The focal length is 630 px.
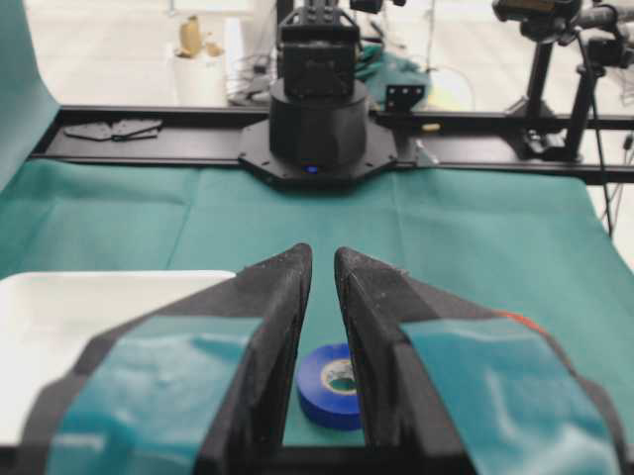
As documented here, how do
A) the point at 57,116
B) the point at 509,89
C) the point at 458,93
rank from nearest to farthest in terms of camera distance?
the point at 57,116 < the point at 458,93 < the point at 509,89

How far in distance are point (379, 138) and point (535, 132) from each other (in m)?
0.238

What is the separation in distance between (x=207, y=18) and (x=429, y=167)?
8.693ft

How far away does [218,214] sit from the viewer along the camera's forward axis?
71.7 centimetres

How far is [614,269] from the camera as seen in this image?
643mm

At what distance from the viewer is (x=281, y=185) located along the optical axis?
2.510 ft

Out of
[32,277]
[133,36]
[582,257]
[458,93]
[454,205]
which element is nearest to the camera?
[32,277]

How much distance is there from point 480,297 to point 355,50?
319 millimetres

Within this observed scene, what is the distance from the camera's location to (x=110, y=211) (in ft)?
2.359

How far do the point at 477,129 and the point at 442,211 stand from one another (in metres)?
0.245

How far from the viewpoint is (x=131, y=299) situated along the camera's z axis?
0.557 m

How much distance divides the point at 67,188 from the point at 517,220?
0.528 meters

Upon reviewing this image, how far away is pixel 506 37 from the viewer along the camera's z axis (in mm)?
3287

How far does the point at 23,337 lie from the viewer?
1.760 ft

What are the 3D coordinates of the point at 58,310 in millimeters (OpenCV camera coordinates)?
(-220, 68, 557)

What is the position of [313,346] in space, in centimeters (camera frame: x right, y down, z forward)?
(0.5, 9.8, 54.0)

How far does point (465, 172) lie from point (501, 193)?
0.060m

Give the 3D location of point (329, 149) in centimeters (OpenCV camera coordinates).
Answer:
(2.7, -10.1, 76.8)

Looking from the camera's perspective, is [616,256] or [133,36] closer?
[616,256]

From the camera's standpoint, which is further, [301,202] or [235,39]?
[235,39]

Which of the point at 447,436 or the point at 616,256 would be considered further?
the point at 616,256

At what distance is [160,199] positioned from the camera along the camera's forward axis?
2.431ft

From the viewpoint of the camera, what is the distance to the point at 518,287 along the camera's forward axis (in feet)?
2.015
